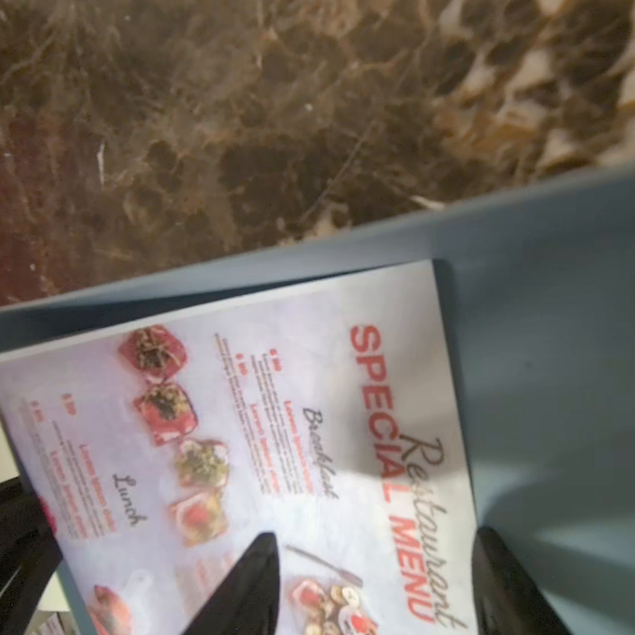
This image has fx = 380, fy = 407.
> How far left or right should I steer the arm to line up with the menus at (200, 427), in cm? A rough figure will do. Return JSON. Use signs: + is right.
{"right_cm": -5}
> how far is the menus at (200, 427) in front of gripper along the direction its pointing
Answer in cm. A rough figure will do. Return JSON.
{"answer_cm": 3}
